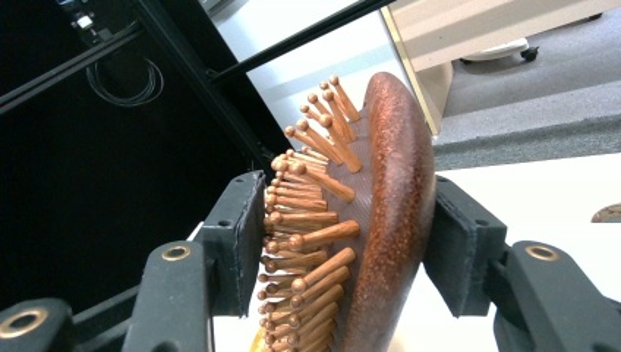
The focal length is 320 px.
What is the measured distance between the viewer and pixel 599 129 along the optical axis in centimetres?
101.8

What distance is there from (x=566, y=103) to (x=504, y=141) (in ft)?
0.855

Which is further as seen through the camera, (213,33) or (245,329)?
(213,33)

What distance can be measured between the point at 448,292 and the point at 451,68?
6.173 feet

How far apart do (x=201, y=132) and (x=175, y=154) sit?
0.162 m

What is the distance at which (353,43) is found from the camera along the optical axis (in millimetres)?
1277

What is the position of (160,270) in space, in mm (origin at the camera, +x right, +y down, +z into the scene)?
(-31, 20, 66)

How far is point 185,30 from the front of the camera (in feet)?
4.245

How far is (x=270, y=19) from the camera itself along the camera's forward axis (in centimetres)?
133.4

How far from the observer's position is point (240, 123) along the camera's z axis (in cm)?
144.6

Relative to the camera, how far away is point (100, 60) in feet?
3.954

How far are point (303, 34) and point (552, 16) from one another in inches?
30.91

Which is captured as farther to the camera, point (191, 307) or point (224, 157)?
point (224, 157)

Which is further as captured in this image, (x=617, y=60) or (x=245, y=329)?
(x=617, y=60)

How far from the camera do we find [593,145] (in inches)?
38.90

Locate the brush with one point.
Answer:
(366, 220)

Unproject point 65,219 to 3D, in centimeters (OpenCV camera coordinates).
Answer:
(-85.2, 15.2, 110.1)

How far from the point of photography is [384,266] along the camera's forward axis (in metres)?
0.068
